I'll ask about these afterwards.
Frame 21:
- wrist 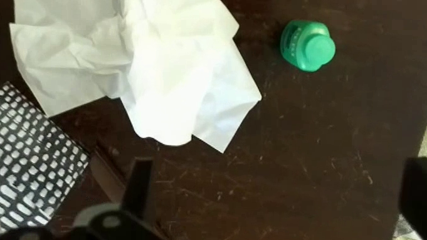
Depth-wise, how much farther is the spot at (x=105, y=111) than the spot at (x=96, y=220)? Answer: Approximately 33.3 cm
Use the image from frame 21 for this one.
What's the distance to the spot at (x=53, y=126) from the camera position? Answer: Approximately 44.1 cm
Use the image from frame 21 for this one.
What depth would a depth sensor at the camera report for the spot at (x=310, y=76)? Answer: Approximately 44.3 cm
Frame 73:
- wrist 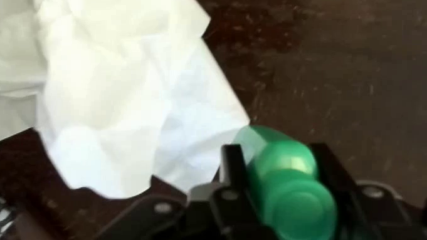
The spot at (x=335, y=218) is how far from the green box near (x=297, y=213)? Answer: Approximately 1.1 cm
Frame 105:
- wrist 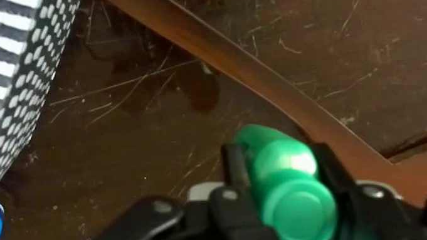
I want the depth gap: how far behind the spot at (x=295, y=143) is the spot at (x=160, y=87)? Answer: Approximately 12.8 cm
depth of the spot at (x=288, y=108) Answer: Approximately 30.1 cm
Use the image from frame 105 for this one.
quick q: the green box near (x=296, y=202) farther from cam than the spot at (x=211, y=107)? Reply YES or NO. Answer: NO
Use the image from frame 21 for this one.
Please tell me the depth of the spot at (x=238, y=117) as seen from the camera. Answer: Approximately 44.2 cm
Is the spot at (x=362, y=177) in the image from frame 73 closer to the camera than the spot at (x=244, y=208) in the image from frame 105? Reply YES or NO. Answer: NO
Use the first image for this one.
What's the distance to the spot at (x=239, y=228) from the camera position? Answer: Approximately 48.2 cm
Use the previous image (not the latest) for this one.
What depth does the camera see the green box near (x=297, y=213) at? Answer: Approximately 13.0 cm
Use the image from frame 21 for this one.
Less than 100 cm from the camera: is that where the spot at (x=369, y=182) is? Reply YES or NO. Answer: YES
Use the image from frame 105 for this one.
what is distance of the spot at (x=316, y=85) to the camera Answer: Approximately 31.1 cm
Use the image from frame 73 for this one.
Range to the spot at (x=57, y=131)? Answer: Approximately 25.0 cm
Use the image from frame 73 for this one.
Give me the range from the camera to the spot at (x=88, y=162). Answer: Approximately 25.7 cm
